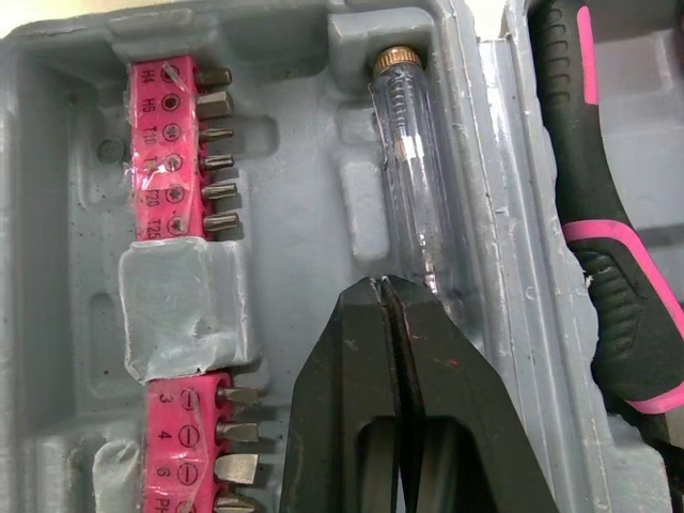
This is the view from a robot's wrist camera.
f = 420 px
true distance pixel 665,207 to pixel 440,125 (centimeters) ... 5.8
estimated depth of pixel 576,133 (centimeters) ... 9.6
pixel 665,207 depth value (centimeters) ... 9.9
